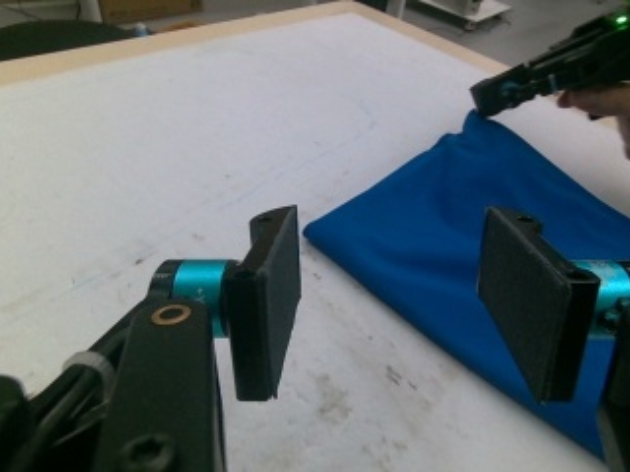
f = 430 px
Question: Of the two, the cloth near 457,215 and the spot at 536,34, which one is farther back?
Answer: spot at 536,34

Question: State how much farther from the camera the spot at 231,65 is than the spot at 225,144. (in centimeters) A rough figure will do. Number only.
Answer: 9

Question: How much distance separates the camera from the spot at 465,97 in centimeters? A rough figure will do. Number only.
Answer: 41

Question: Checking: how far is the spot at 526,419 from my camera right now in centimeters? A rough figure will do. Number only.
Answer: 18

